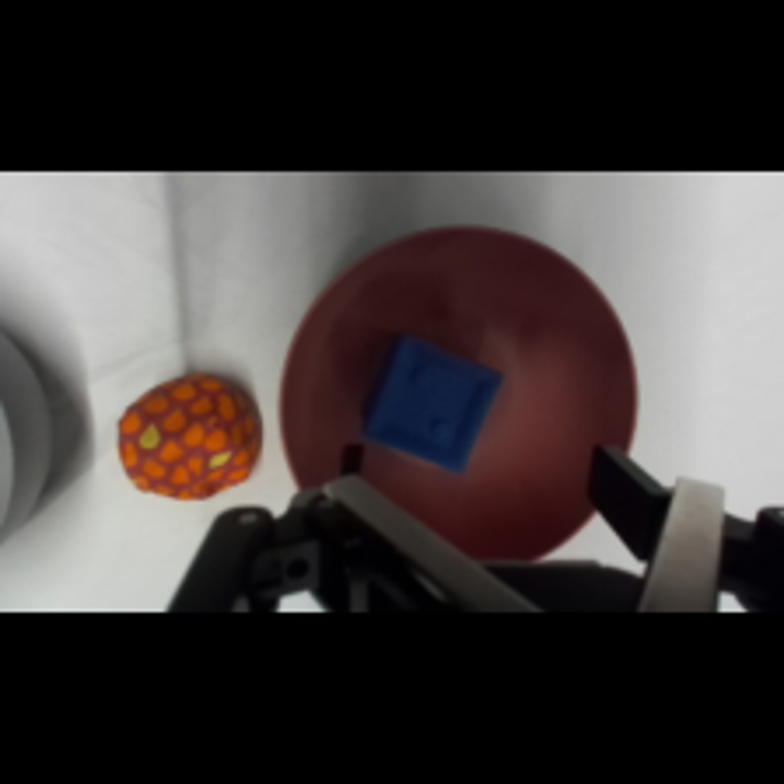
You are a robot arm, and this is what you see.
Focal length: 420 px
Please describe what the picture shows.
The picture shows a robotic gripper above a dark red bowl containing a blue block, with a rounded orange and purplish patterned object beside the bowl and part of a grey round object at the left edge.
How wide do my fingers need to spread to hold the blue cube at x=432, y=404? Use centimeters. Roughly is fine. Tell me briefly.
My estimate is 6 cm.
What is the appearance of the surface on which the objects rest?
The objects rest on a plain white surface.
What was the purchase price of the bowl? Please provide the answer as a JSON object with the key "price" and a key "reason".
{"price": null, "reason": "The price of the bowl cannot be determined from the photo."}
How far away from the viewer does the object at x=26, y=439 sit? Use centimeters. Roughly is fine. Tell me briefly.
Roughly 21 cm from the viewpoint.
